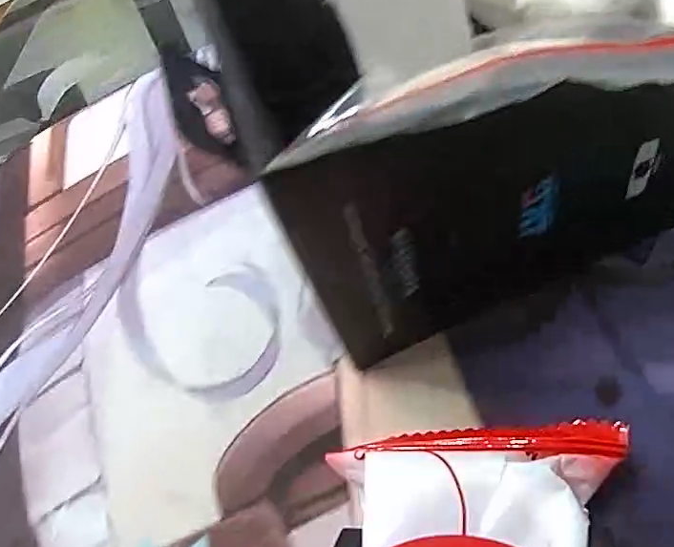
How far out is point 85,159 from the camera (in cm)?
23.3

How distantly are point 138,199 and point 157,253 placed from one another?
1.20 inches

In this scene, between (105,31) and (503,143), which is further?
(105,31)

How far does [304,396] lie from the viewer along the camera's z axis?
5.82 inches

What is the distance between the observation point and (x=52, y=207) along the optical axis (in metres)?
0.222

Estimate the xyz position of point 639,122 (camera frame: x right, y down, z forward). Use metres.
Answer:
(0.060, -0.034, 0.107)

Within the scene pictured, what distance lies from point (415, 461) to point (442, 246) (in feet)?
0.143

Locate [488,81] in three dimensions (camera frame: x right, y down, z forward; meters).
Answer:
(0.021, -0.029, 0.083)

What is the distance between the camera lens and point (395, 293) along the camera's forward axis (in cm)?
12.6

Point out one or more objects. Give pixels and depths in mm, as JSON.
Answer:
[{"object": "zip bag", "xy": [538, 64], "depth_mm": 83}, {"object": "printed anime mat", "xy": [99, 331], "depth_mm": 178}, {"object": "black box", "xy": [577, 188], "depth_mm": 119}]

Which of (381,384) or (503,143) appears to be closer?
(503,143)

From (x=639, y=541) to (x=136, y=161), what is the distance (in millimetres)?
212

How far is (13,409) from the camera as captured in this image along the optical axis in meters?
0.173

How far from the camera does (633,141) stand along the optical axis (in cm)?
11.2

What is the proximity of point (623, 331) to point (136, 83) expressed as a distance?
0.232 meters

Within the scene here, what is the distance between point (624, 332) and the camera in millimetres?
136

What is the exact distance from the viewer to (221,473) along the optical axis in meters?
0.142

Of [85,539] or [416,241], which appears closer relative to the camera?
[416,241]
